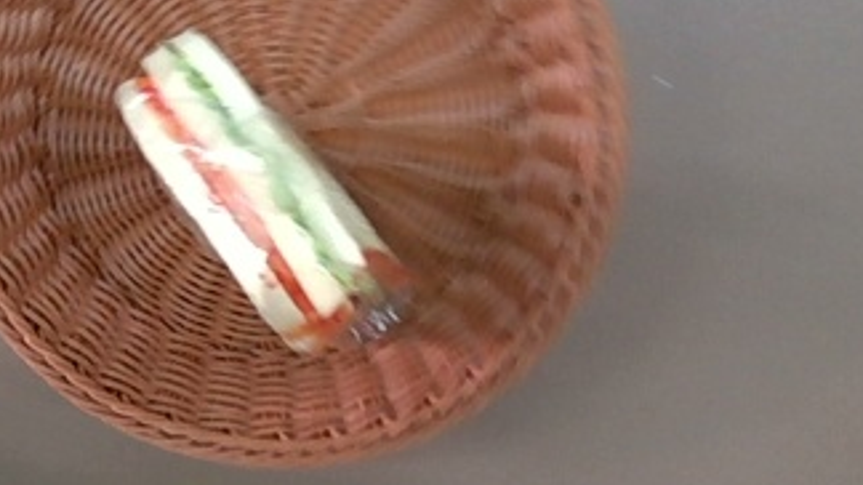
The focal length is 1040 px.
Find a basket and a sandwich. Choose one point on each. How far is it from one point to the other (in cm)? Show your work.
Basket: at (57, 9), depth ~ 45.9 cm
Sandwich: at (257, 198), depth ~ 39.5 cm
Difference in the image plane ~ 12.7 cm
Depth difference = 45.9 - 39.5 = 6.4 cm
Total distance = sqrt(difference in the image plane**2 + depth difference**2) = sqrt(12.7**2 + 6.4**2) = 14.2 cm
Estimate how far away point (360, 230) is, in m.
0.40
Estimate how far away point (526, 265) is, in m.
0.45
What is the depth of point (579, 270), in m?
0.44
